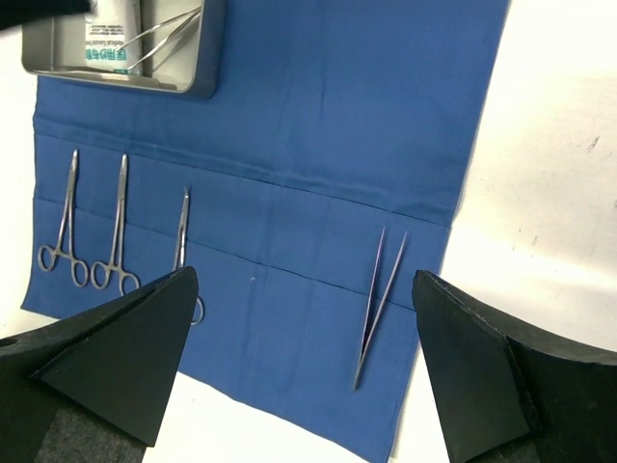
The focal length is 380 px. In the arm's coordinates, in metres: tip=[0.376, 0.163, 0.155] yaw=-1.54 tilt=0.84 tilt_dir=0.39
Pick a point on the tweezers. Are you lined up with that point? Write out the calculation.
Tweezers: pixel (364, 346)
Going straight down, the gripper lands at: (380, 235)
Gap right in the image ≈ -0.011 m
Gap up in the image ≈ -0.087 m
Image right, in the arm's axes = (cos(yaw), sin(yaw)) = (cos(-1.54), sin(-1.54)) = (0.031, -1.000)
Image up, in the arm's axes = (-sin(yaw), cos(yaw)) = (1.000, 0.031)
Move = gap right * image right + gap up * image up = -0.011 * (0.031, -1.000) + (-0.087) * (1.000, 0.031) = (-0.087, 0.008) m
New position = tip + move = (0.376, 0.163) + (-0.087, 0.008) = (0.289, 0.171) m
Length of the move = sqrt((-0.087)^2 + 0.008^2) = 0.087 m
Lined up (within 0.02 m)? 0.087 >= 0.02, so no
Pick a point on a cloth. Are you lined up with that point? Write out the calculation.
Cloth: pixel (333, 135)
Going straight down, the gripper lands at: (380, 235)
Gap right in the image ≈ -0.037 m
Gap up in the image ≈ 0.074 m
Image right, in the arm's axes = (cos(yaw), sin(yaw)) = (cos(-1.54), sin(-1.54)) = (0.031, -1.000)
Image up, in the arm's axes = (-sin(yaw), cos(yaw)) = (1.000, 0.031)
Move = gap right * image right + gap up * image up = -0.037 * (0.031, -1.000) + 0.074 * (1.000, 0.031) = (0.073, 0.039) m
New position = tip + move = (0.376, 0.163) + (0.073, 0.039) = (0.449, 0.202) m
Length of the move = sqrt(0.073^2 + 0.039^2) = 0.083 m
Lined up (within 0.02 m)? 0.083 >= 0.02, so no
